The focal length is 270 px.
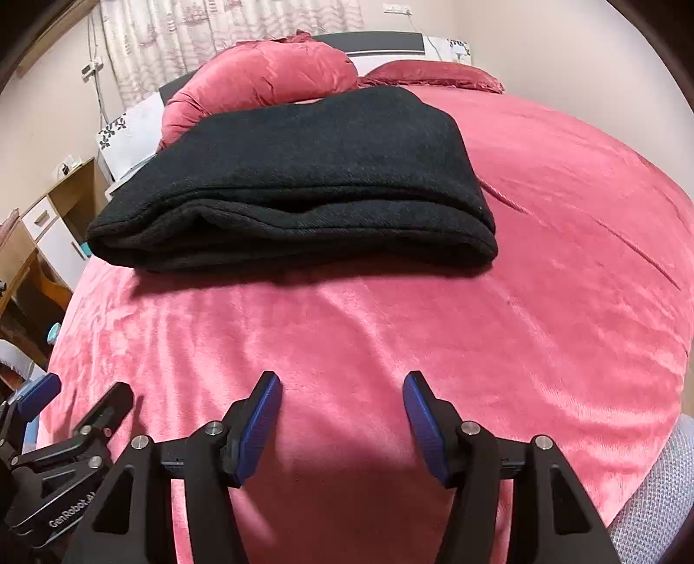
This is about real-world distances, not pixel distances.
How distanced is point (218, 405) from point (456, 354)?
0.405 ft

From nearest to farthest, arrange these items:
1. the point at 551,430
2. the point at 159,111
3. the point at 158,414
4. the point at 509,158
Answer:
the point at 551,430 → the point at 158,414 → the point at 509,158 → the point at 159,111

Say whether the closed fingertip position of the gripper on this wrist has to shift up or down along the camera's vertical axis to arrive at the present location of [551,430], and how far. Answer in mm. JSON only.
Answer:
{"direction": "down", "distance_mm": 24}

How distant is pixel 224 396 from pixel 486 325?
0.143m

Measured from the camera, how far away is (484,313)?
0.428 ft

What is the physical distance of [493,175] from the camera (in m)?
0.209

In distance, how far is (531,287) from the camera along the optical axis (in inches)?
5.23

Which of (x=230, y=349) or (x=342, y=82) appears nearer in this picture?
(x=230, y=349)

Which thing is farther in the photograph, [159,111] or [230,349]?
[159,111]

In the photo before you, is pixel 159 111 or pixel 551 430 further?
pixel 159 111

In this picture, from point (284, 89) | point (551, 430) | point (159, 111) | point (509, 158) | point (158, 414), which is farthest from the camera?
point (159, 111)

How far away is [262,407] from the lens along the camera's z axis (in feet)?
0.301

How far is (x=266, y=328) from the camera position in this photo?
0.149 m

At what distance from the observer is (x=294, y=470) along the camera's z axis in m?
0.097

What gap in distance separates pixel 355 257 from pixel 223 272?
0.326 feet

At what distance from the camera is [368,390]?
117mm

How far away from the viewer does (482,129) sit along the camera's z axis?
1.014ft

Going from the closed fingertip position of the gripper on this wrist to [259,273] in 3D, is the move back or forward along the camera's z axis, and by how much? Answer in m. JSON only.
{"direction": "forward", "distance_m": 0.049}

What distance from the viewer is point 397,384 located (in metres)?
0.116

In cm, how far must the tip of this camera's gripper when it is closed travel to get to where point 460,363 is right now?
5.8

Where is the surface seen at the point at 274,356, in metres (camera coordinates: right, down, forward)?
(-0.036, 0.030, 0.136)

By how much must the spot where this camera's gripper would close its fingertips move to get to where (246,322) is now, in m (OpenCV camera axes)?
(-0.059, -0.023, 0.024)

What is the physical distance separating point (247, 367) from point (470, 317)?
0.123 meters

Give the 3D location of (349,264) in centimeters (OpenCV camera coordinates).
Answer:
(0.5, -2.3, 16.8)

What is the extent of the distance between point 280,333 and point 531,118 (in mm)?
697

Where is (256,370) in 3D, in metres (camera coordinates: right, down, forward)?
(-0.045, 0.037, 0.131)

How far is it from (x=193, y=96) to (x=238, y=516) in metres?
1.151
